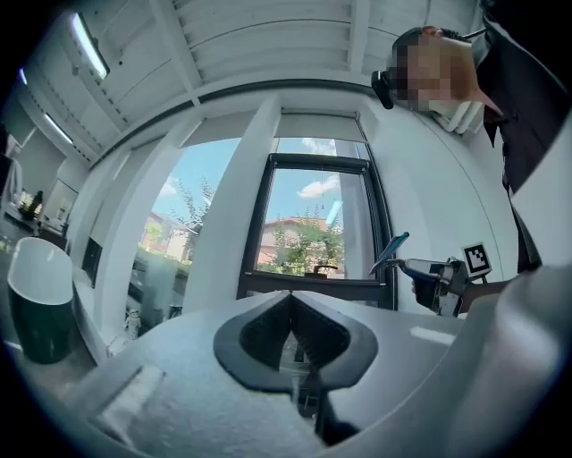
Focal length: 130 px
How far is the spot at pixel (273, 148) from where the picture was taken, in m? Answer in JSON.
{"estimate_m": 0.987}
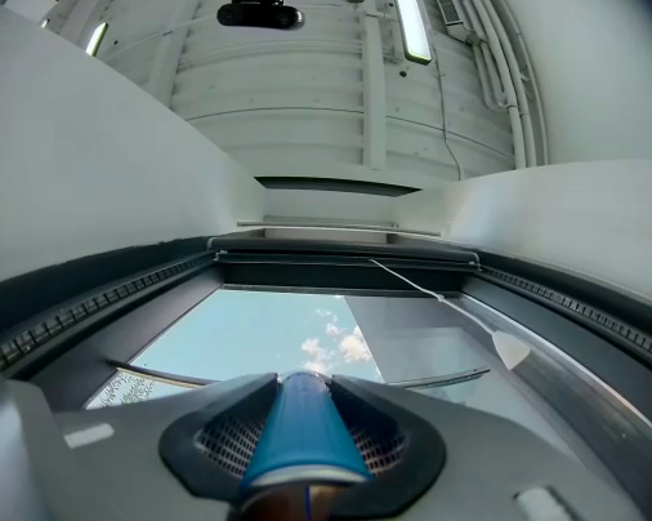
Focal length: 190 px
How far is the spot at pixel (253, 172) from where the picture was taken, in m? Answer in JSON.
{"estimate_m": 1.127}
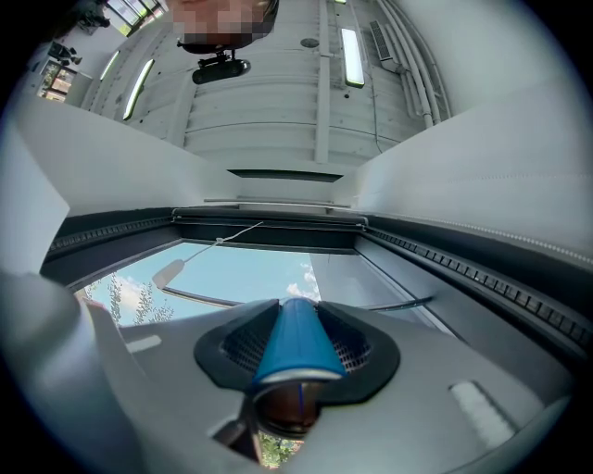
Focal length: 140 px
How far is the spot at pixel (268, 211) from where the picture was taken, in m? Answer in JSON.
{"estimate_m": 0.423}
